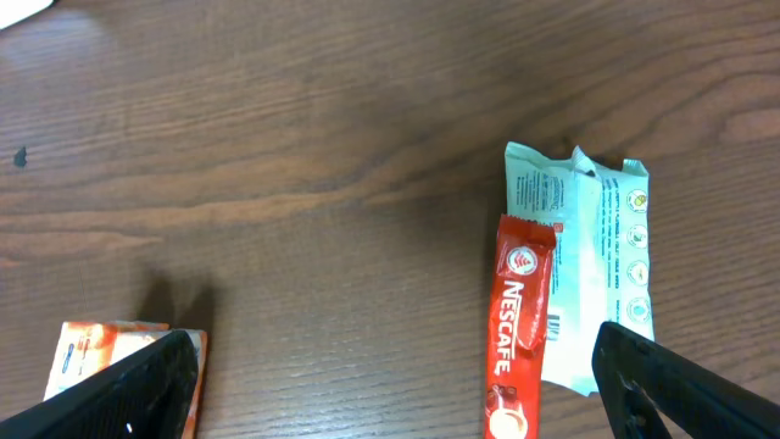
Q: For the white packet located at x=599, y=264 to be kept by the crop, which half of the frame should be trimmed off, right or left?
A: left
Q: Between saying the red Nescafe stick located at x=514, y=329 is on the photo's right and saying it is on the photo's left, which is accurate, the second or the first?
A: the first
